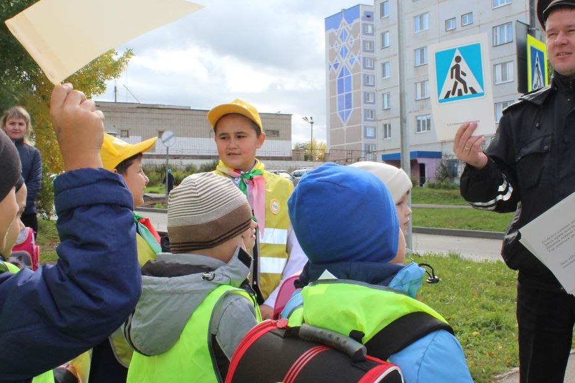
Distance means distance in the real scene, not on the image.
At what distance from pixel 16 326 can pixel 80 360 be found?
0.94 metres

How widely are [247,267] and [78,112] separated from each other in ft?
3.11

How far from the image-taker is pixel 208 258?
2110mm

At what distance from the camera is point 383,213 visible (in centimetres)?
173

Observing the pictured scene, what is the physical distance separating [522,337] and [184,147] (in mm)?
55610

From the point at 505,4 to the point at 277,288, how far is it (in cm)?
3948

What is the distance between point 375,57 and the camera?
4974cm

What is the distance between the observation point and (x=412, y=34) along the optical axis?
45501 mm

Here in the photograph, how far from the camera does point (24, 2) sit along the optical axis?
871cm

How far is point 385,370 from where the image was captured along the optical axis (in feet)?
4.42

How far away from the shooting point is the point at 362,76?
216ft

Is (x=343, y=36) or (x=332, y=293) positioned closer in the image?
(x=332, y=293)

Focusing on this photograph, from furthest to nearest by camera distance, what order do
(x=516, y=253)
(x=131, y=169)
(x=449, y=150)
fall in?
(x=449, y=150) → (x=131, y=169) → (x=516, y=253)

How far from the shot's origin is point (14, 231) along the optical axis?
1714 millimetres

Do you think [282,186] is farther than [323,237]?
Yes

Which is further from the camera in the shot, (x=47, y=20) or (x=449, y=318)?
(x=449, y=318)

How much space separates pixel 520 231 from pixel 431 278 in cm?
98

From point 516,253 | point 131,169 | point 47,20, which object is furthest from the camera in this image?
point 131,169

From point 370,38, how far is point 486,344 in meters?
64.3

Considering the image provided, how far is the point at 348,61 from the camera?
222 feet

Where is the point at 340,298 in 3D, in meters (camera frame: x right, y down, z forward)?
(0.14, 0.28, 1.54)

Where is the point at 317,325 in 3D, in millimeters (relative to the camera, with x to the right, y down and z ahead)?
(80, 353, 1549)

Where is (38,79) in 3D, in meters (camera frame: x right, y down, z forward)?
(-4.58, -2.07, 11.00)
